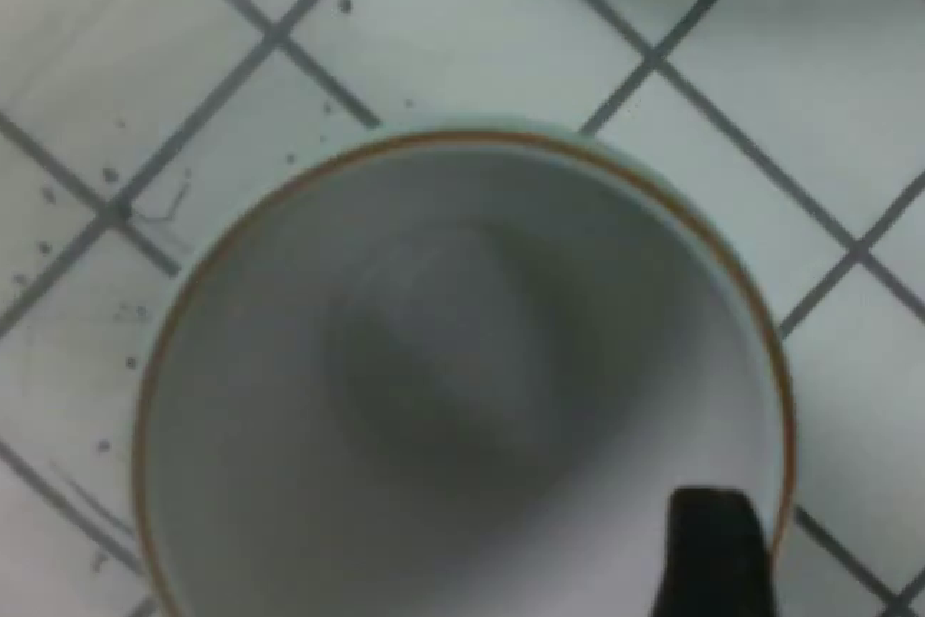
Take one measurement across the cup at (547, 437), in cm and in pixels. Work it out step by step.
Actual size ≈ 7.2 cm
Endpoints: (136, 437), (780, 437)
Size in the image = 780 − 136 = 644 px
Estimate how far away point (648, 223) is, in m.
0.15
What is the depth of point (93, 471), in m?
0.21
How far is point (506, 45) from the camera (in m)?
0.22
